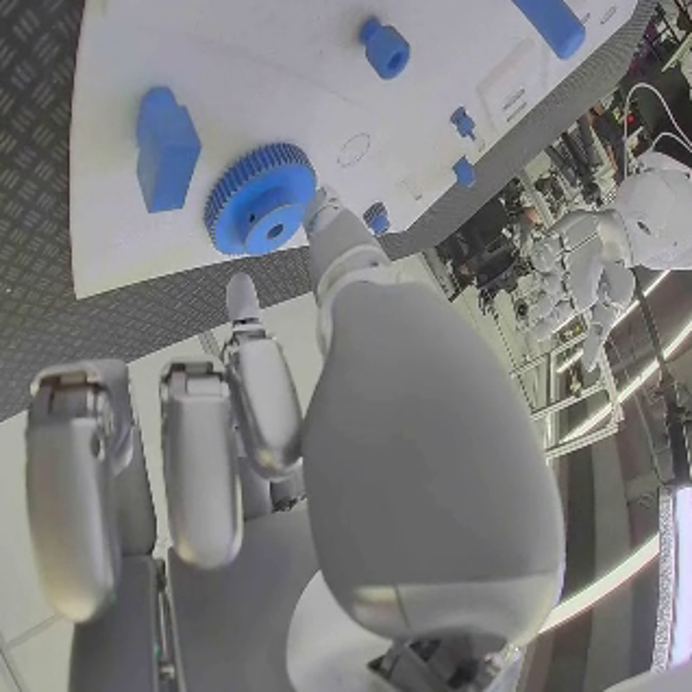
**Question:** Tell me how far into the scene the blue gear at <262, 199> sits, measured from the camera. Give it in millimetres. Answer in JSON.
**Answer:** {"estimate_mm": 133}

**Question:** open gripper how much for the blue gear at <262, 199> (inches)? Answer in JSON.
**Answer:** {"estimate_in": 2.3}

